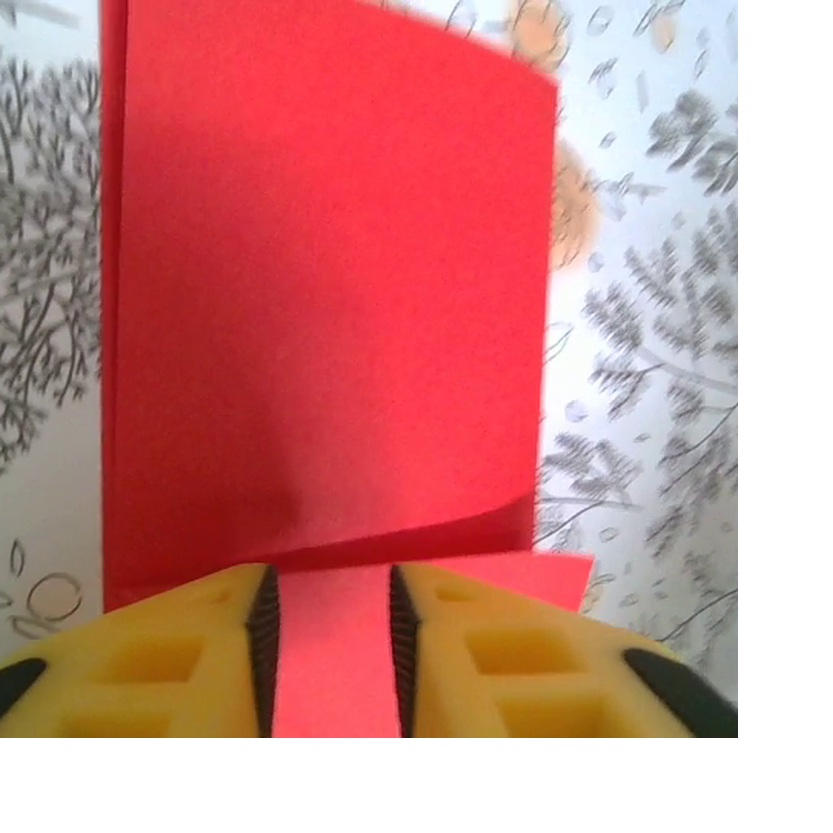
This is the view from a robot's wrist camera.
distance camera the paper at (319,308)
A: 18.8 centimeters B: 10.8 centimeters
B
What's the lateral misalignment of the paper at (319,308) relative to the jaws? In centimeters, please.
left 0.3 centimeters
